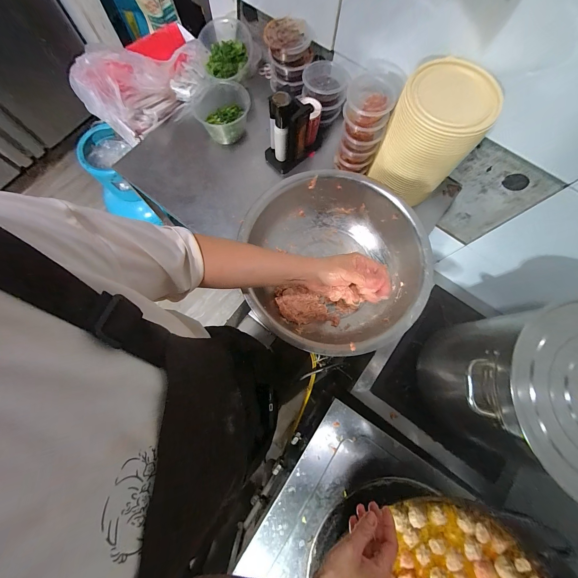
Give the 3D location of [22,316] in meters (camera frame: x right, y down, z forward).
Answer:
(-0.168, 0.017, 0.158)

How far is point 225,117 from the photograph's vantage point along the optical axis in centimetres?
65.7

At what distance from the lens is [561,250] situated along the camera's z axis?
24.84 inches

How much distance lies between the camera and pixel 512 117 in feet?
1.61

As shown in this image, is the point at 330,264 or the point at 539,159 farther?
the point at 539,159

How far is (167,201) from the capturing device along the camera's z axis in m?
0.64

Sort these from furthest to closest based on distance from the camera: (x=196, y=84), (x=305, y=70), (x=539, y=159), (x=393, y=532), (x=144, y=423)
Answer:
1. (x=196, y=84)
2. (x=305, y=70)
3. (x=539, y=159)
4. (x=393, y=532)
5. (x=144, y=423)

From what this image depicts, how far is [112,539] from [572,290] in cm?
108.0

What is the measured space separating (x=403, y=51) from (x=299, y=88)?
9.51 inches

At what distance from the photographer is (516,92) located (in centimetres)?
46.1

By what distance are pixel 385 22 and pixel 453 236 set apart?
1.888ft

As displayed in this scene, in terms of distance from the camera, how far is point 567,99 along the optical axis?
0.44 metres

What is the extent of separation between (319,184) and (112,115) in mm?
579

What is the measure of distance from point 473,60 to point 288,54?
37.6cm

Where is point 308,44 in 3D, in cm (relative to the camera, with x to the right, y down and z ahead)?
(4.5, -56.2, 57.7)

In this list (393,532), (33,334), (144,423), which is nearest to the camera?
(33,334)

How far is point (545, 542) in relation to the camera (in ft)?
1.31

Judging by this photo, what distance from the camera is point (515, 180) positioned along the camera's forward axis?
578 millimetres

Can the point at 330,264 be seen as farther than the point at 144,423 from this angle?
Yes

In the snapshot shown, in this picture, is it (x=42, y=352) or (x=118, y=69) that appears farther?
(x=118, y=69)

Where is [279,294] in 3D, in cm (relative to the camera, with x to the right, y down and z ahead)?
(-2.1, 1.2, 54.7)

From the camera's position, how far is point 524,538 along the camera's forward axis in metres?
0.42

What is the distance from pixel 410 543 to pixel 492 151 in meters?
0.78
